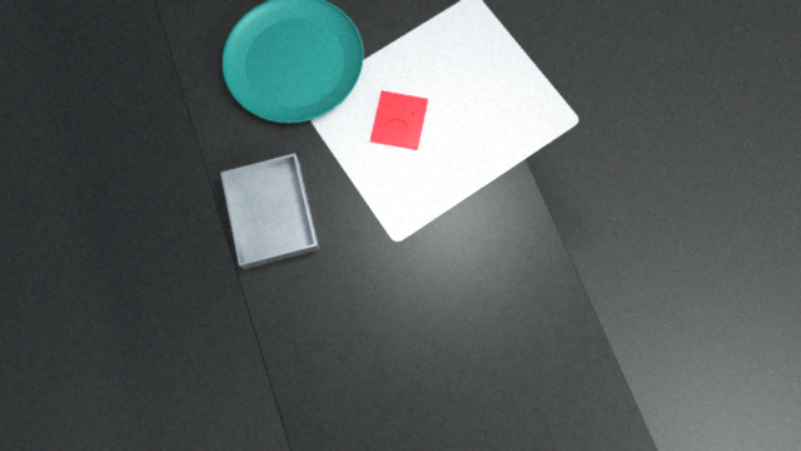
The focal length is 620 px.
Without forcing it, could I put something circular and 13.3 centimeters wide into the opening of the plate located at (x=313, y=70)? yes
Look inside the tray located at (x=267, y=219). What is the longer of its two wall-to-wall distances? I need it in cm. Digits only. 15.6
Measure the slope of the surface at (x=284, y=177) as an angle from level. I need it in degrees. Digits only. 0
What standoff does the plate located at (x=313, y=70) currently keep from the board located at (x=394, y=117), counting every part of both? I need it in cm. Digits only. 4.3
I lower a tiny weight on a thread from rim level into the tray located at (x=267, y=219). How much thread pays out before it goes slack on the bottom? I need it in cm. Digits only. 2.7
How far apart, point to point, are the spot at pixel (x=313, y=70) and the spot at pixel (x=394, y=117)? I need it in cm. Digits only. 17.4
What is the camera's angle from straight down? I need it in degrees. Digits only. 15
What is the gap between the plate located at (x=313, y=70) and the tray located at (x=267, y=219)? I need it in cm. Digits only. 6.1
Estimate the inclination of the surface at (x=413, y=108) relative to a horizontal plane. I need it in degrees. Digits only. 0
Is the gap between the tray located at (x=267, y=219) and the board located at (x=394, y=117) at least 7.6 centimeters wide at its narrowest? yes
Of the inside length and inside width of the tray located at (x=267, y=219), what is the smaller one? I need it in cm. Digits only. 12.0
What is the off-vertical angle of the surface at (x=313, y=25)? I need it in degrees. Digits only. 88
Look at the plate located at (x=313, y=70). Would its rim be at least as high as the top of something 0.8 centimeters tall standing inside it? yes
